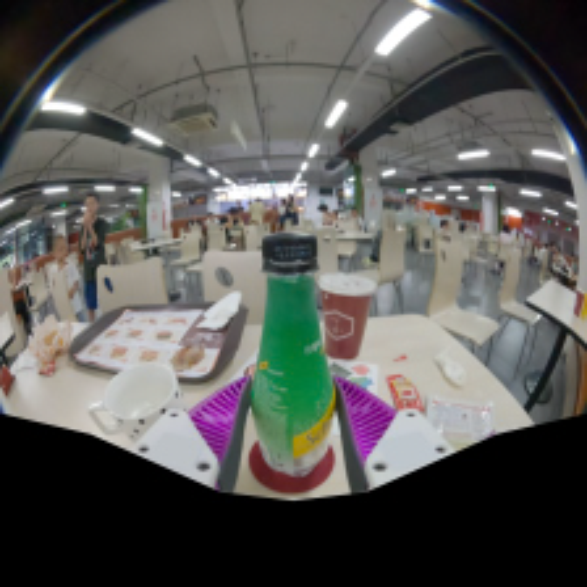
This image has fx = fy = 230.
estimated depth of the white worktop at (446, 355) ... 36 cm
white cup visible ... Yep
range the point at (323, 106) to the red cup at (344, 318) ... 475 cm
green bottle (x, y) ... (292, 368)
